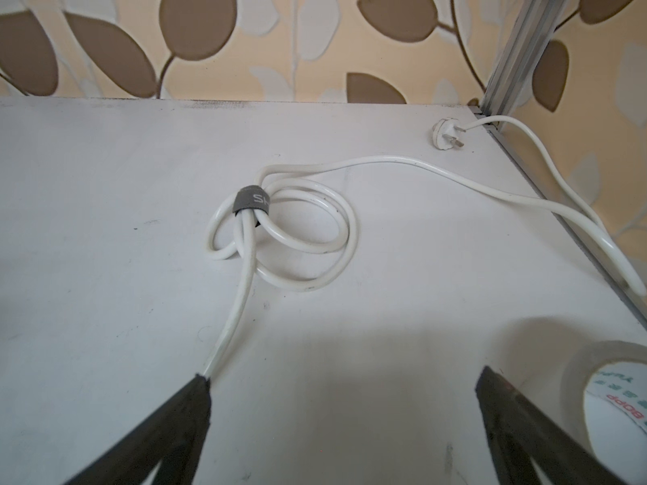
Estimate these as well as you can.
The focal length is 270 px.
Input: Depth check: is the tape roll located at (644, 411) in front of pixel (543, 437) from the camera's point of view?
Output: no
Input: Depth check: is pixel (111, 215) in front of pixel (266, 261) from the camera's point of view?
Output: no
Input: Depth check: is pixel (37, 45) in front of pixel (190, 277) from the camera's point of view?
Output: no
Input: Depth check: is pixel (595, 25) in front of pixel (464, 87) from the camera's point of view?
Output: yes
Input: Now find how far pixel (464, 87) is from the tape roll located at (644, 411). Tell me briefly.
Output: The estimated distance from pixel (464, 87) to the tape roll located at (644, 411) is 42.4cm.
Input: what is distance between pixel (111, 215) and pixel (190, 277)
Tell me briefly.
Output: From pixel (111, 215) to pixel (190, 277) it is 10.6cm.
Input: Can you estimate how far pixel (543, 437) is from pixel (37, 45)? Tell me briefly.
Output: The real-world distance between pixel (37, 45) and pixel (543, 437) is approximately 55.4cm.
